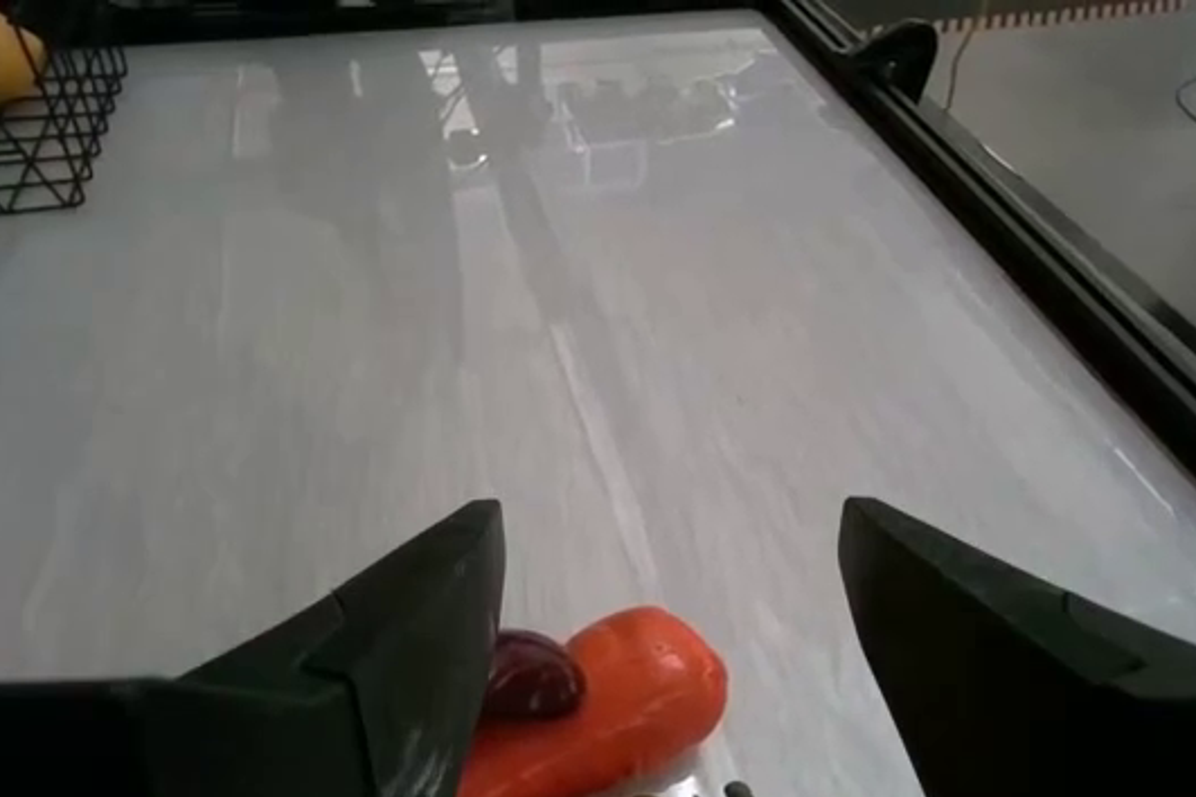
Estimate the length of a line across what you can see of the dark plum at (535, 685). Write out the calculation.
True size ~ 2.1 cm
Edges: (530, 719), (544, 635)
Apparent size = sqrt((544 - 530)**2 + (719 - 635)**2) = 85 px
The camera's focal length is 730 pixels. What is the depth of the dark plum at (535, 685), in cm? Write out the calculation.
Depth = focal length * true size / apparent size = 730 * 2.1 / 85 = 18.0 cm
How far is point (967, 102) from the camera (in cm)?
242.7
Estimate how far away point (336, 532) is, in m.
0.262
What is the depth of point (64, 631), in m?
0.233
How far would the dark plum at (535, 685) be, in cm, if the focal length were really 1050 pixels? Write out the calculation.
Depth = focal length * true size / apparent size = 1050 * 2.1 / 85 = 25.9 cm
